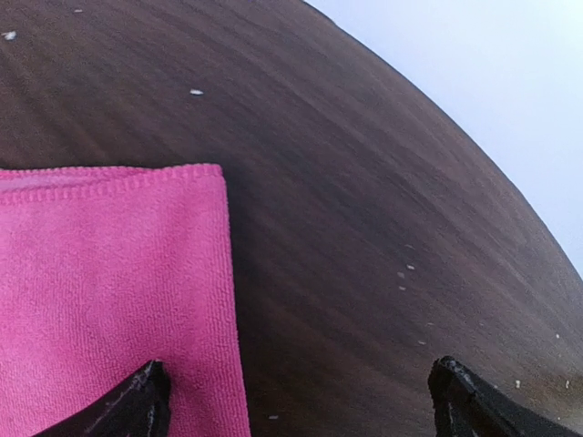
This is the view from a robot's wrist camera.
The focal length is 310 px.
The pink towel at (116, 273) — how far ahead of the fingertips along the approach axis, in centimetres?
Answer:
1.5 centimetres
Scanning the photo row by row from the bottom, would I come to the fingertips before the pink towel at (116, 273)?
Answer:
yes
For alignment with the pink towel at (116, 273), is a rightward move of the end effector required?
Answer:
no
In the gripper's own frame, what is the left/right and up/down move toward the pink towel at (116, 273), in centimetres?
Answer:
6.4 centimetres to the left / 3.2 centimetres up
